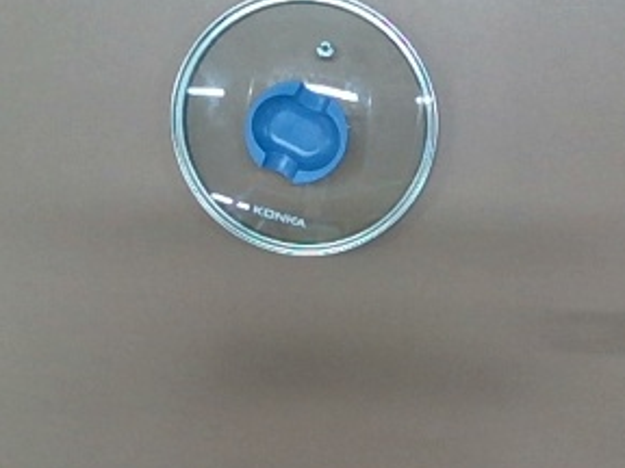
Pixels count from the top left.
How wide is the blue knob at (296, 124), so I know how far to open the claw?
6.5 centimeters
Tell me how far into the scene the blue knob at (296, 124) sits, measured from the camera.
51.5 centimeters
